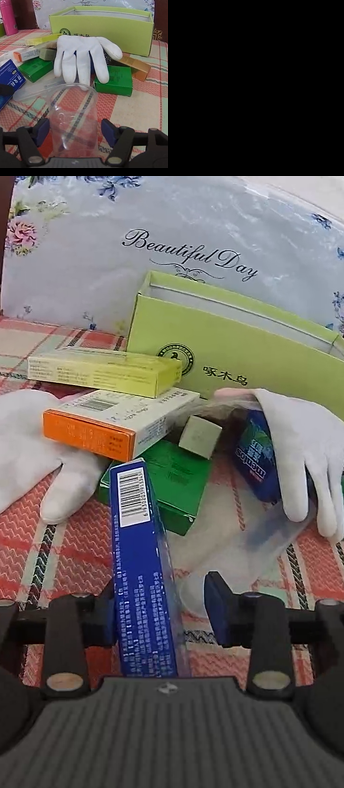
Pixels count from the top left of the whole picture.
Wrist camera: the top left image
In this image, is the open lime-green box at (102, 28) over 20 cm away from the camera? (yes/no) Yes
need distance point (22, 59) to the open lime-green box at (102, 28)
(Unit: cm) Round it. 20 cm
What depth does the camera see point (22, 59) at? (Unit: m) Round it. 0.27 m
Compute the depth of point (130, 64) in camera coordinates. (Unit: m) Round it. 0.25 m
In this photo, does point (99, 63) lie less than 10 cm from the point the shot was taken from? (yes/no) No
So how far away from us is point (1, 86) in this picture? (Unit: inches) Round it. 7 in
